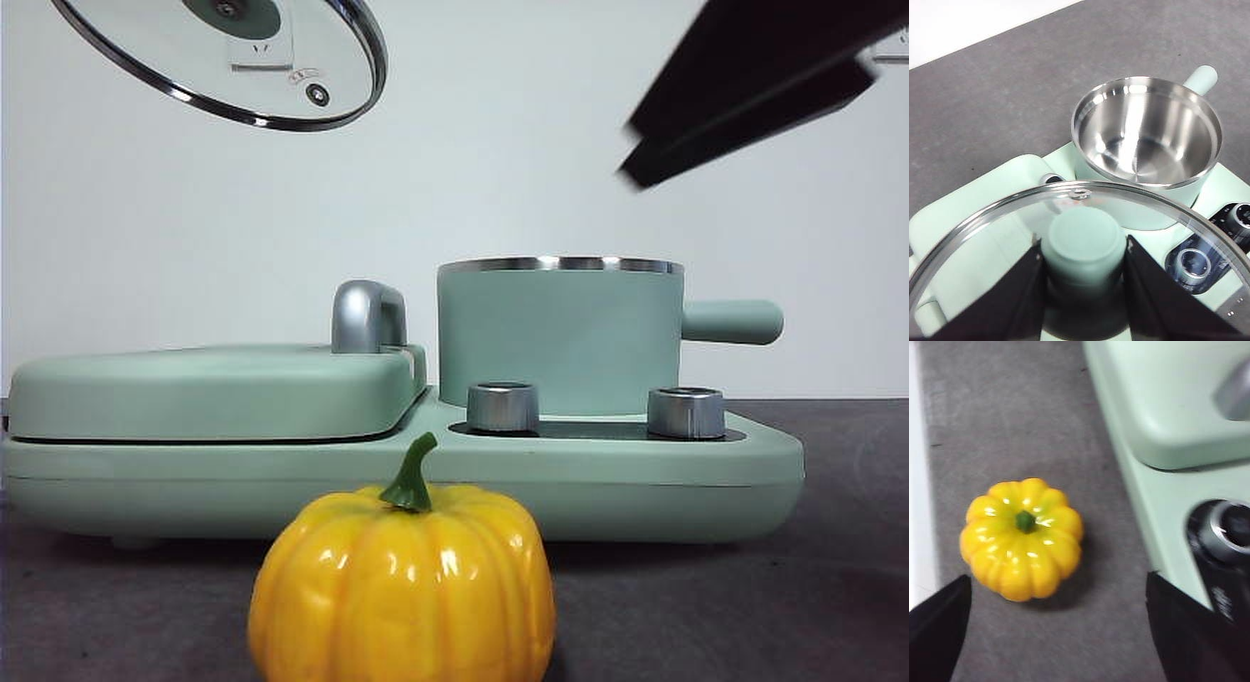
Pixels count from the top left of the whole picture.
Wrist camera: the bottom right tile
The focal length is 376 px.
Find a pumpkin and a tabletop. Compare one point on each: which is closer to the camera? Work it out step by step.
Pumpkin: at (1023, 539), depth ≈ 23.5 cm
Tabletop: at (1008, 405), depth ≈ 34.5 cm
Compare the depths: 23.5 < 34.5
Closer: pumpkin
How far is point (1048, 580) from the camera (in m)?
0.233
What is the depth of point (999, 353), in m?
0.374
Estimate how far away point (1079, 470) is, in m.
0.318
